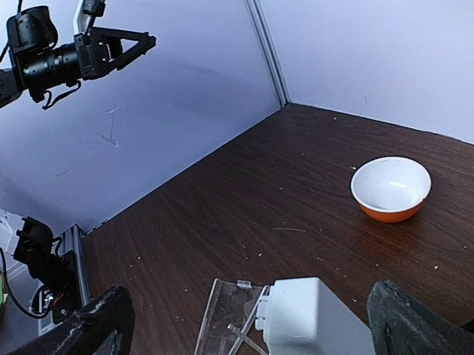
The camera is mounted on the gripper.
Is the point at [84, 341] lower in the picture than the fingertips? Yep.
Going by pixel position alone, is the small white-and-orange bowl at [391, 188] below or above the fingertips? The small white-and-orange bowl at [391, 188] appears above the fingertips in the 2D image.
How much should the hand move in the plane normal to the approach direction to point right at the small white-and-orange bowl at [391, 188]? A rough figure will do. Shift 22cm right and 12cm down.
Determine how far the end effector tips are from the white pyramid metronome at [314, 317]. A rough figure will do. Around 5cm to the white pyramid metronome at [314, 317].
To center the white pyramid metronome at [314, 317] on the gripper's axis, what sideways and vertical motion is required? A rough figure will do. It's 3cm right and 3cm down in the gripper's frame.
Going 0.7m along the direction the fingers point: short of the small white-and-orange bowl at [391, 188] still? nope
